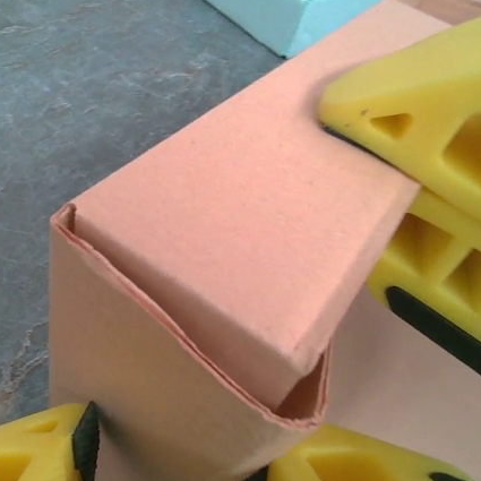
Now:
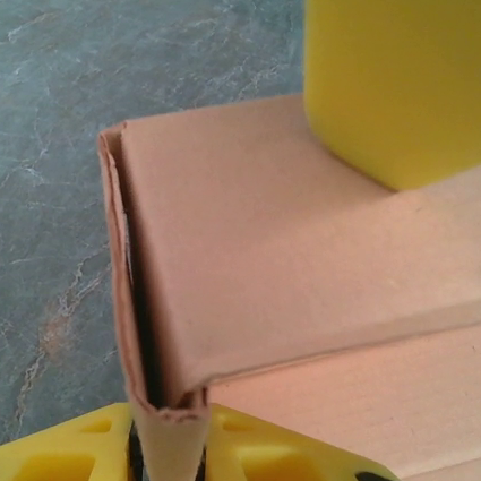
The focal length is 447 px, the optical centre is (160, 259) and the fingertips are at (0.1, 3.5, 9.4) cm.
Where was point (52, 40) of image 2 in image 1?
[20, 58]
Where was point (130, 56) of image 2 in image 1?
[102, 96]
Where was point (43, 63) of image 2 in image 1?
[8, 84]
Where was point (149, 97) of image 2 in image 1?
[118, 148]
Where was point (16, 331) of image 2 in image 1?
out of view
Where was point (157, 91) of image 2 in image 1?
[126, 142]
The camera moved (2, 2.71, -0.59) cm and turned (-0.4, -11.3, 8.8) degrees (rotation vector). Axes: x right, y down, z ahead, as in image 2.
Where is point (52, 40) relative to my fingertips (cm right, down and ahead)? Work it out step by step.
Match in image 1: (20, 58)
Lens distortion: small
With the camera's turn undone = (20, 58) rotated by (0.4, 11.3, -8.8) degrees = (84, 80)
Shift in y = 80 - 40 = 40 px
Pixels from centre = 80 - 259 = -179 px
Depth = (focal length × move down - pixels from centre × move ahead) / shift = (447 × 2.71 - (-179) × (-0.59)) / 40 = (1211.37 - 105.61) / 40 = 1105.76 / 40 = 27.6 cm
Right of the camera = (x - centre x) × depth / focal length = (52 - 160) × 27.6 / 447 = -6.7 cm
Down from the camera = (y - centre y) × depth / focal length = (40 - 259) × 27.6 / 447 = -13.5 cm
Offset = (right, down, depth) - fingertips = (-6.7, -13.5, 27.6) - (0.1, 3.5, 9.4) = (-6.8, -17.0, 18.2) cm
Between the fingers? no
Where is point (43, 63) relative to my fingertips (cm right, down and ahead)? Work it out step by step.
Match in image 1: (8, 84)
Lens distortion: small
With the camera's turn undone = (8, 84) rotated by (0.4, 11.3, -8.8) degrees = (77, 107)
Shift in y = 107 - 63 = 44 px
Pixels from centre = 107 - 259 = -152 px
Depth = (focal length × move down - pixels from centre × move ahead) / shift = (447 × 2.71 - (-152) × (-0.59)) / 44 = (1211.37 - 89.68) / 44 = 1121.69 / 44 = 25.5 cm
Right of the camera = (x - centre x) × depth / focal length = (43 - 160) × 25.5 / 447 = -6.7 cm
Down from the camera = (y - centre y) × depth / focal length = (63 - 259) × 25.5 / 447 = -11.2 cm
Offset = (right, down, depth) - fingertips = (-6.7, -11.2, 25.5) - (0.1, 3.5, 9.4) = (-6.8, -14.7, 16.1) cm
Between the fingers? no
